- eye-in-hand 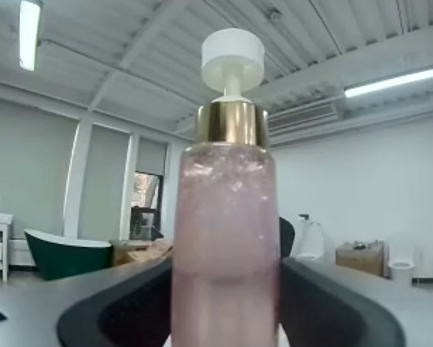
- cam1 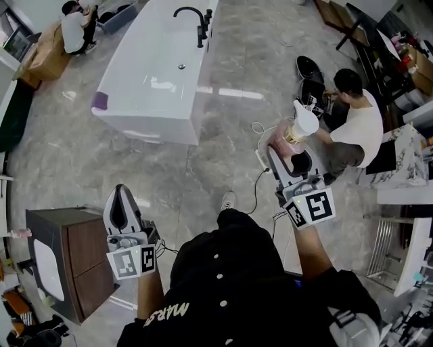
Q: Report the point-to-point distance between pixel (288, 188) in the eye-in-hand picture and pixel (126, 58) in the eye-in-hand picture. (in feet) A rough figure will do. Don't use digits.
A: Eleven feet
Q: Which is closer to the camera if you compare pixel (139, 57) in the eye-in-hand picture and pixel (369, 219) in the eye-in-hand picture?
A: Pixel (139, 57) in the eye-in-hand picture
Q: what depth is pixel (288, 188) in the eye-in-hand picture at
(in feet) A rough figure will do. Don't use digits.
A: Thirteen feet
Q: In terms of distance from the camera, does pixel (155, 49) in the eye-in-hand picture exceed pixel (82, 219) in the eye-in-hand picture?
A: No
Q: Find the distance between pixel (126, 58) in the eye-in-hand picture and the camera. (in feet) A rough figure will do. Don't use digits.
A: Seven feet
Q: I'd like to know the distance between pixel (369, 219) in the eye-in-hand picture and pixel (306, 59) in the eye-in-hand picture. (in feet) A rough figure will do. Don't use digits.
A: Eight feet
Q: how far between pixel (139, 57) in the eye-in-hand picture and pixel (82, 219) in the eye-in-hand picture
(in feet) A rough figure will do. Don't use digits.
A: Nine feet
